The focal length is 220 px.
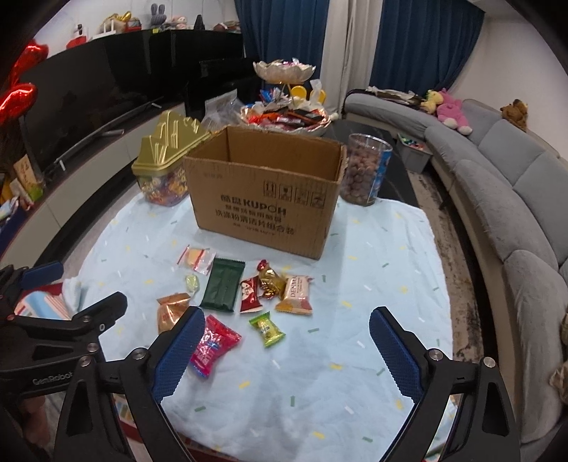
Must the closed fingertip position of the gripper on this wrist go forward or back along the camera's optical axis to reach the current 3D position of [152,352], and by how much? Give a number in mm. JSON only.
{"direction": "back", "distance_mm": 61}

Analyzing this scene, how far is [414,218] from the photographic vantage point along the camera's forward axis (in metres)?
0.439

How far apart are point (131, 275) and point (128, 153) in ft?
3.989

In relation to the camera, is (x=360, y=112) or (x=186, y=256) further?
(x=360, y=112)

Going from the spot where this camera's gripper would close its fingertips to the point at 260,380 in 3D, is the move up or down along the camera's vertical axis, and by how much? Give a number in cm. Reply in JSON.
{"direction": "down", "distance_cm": 12.8}

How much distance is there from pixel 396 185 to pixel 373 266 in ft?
1.099

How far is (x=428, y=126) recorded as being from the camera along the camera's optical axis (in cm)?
138.1

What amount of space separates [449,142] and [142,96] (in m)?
2.304

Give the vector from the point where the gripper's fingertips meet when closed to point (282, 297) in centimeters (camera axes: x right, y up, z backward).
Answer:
(-0.8, -3.8, -17.4)

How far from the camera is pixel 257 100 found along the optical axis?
7.436 feet

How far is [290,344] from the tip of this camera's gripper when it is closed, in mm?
164

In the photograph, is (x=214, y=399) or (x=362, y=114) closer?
(x=214, y=399)

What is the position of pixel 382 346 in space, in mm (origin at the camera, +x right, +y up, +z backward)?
(47, -51, -93)

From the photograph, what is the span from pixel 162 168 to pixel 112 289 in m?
0.248

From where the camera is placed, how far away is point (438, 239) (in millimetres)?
996

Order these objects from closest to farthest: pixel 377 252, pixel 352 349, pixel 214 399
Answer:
pixel 214 399 < pixel 352 349 < pixel 377 252

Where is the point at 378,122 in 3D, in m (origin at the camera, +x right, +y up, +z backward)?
(0.786, 1.054, -1.555)

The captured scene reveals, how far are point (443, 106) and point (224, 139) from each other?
242.0 cm

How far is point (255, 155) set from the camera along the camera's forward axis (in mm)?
403

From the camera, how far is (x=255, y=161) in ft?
1.356

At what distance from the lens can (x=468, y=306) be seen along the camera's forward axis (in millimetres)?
719

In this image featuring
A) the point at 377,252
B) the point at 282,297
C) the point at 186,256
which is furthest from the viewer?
the point at 377,252

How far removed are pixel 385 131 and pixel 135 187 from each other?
156.5 centimetres

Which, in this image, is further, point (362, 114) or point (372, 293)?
point (362, 114)

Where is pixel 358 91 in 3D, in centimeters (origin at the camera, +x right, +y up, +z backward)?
(73.0, 157.5, -176.0)

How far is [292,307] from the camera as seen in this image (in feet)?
0.947

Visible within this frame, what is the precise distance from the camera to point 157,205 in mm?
433
